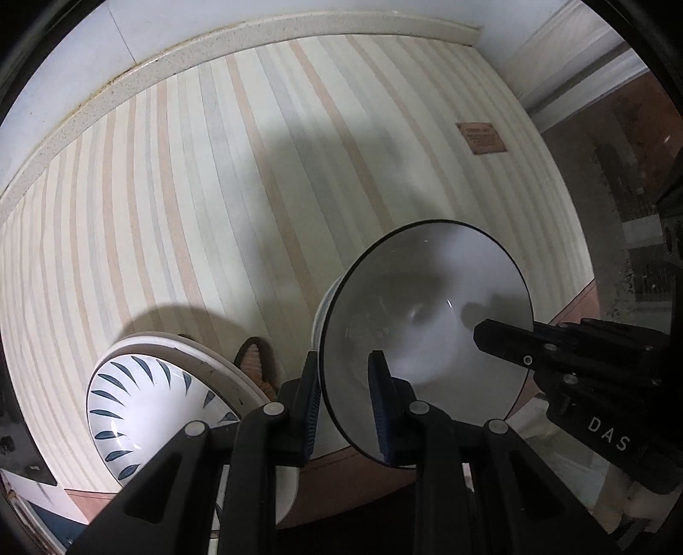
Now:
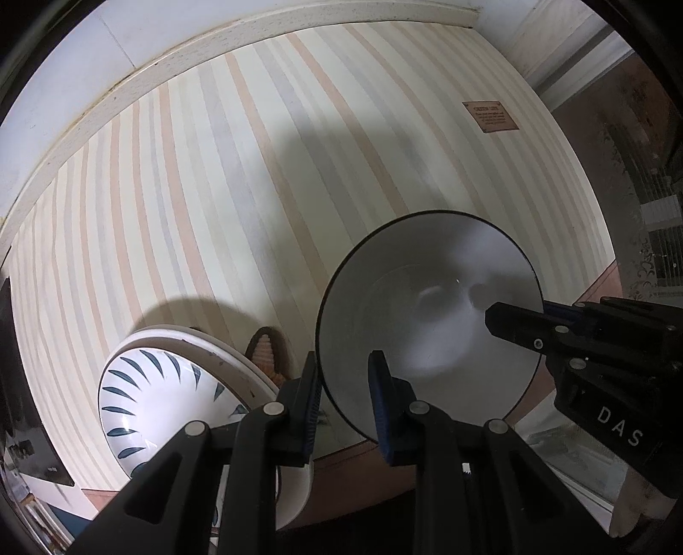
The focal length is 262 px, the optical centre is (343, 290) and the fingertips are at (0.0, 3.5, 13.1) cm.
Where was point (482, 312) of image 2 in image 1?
[471, 328]
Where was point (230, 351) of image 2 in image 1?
[220, 360]
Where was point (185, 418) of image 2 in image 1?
[174, 423]
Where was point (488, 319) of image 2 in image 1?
[477, 335]
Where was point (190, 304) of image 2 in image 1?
[180, 311]
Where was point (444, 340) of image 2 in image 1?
[431, 353]
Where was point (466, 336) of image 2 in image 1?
[452, 351]
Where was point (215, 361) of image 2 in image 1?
[205, 369]
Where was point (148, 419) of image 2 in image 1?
[136, 423]
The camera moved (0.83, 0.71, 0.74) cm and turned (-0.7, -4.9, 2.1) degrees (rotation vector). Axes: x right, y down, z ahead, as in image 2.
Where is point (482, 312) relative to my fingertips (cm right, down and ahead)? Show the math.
In image 1: (471, 328)
Lens distortion: too large to triangulate
Depth ≈ 13.4 cm
Right of the camera ≈ 7.9 cm
Down from the camera ≈ 1.3 cm
Offset = (right, down, depth) - fingertips = (7.9, 1.3, 13.4) - (0.0, 3.5, 13.1) = (7.9, -2.2, 0.3) cm
Between the fingers? no
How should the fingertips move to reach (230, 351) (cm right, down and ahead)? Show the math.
In image 1: (220, 360)
Lens distortion: too large to triangulate
Depth ≈ 16.1 cm
Right of the camera ≈ -7.6 cm
Down from the camera ≈ 4.1 cm
Offset = (right, down, depth) - fingertips = (-7.6, 4.1, 16.1) - (0.0, 3.5, 13.1) = (-7.6, 0.6, 3.0) cm
Between the fingers? no
